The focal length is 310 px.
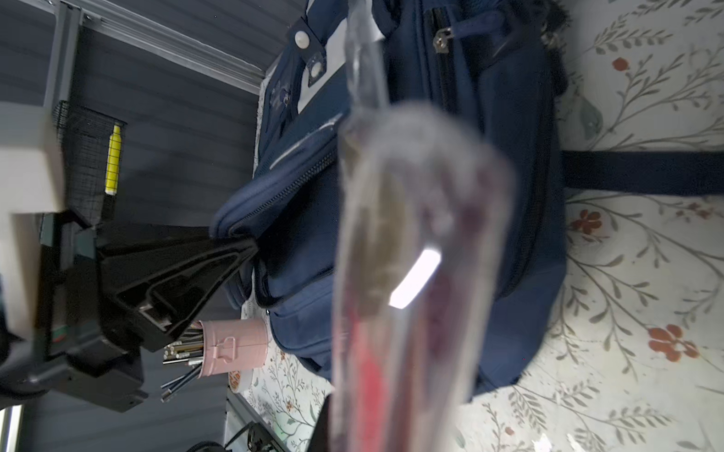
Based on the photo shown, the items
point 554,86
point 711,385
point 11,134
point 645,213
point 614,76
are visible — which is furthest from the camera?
point 554,86

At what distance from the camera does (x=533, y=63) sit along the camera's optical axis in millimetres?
181

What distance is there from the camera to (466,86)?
0.182 meters

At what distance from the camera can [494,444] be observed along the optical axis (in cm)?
23.5

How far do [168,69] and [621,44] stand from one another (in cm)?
84.3

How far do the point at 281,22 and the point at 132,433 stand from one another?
0.866 m

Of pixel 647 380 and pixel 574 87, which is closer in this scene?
pixel 647 380

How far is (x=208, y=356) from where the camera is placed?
530mm

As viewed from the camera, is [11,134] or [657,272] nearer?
[11,134]

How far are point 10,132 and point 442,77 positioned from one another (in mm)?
191

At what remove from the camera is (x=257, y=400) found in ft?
1.986

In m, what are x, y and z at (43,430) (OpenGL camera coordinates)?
(-0.582, -0.351, -0.548)

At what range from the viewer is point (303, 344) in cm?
24.4

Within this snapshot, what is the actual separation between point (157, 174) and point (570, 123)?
2.531ft

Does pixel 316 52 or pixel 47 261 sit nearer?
pixel 47 261

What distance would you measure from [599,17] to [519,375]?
0.782ft

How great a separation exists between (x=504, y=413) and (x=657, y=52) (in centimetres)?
24.6

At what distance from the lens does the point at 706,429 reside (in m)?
0.154

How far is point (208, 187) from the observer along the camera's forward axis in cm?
75.8

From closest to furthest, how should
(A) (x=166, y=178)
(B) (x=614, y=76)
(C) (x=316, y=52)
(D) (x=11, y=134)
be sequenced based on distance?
1. (D) (x=11, y=134)
2. (B) (x=614, y=76)
3. (C) (x=316, y=52)
4. (A) (x=166, y=178)

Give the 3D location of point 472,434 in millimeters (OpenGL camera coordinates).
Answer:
(91, -161, -250)

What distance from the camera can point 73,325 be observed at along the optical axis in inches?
5.31

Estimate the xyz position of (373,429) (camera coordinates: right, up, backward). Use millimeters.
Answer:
(3, -52, -82)
